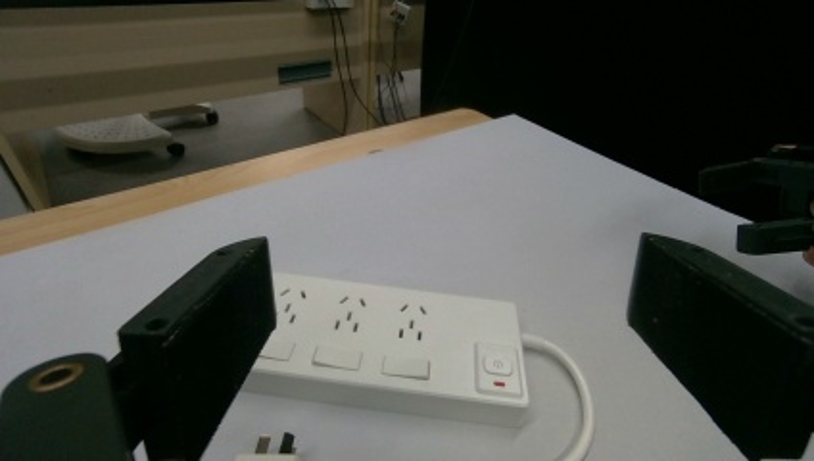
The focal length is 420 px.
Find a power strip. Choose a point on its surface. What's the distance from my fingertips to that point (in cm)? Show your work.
Where the fingertips would meet: pixel (442, 258), depth ~ 11.4 cm
Power strip: pixel (383, 348), depth ~ 27.2 cm
Forward = object depth - fingertip depth = 27.2 - 11.4 = 15.8 cm
Right of the fingertips ~ -2.6 cm
Down from the fingertips ~ 6.9 cm
Straight-line distance = sqrt(forward**2 + right**2 + down**2) = sqrt(15.8**2 + (-2.6)**2 + 6.9**2) = 17.4 cm
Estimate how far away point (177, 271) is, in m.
0.346
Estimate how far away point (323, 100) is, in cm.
188.5
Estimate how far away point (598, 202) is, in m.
0.483
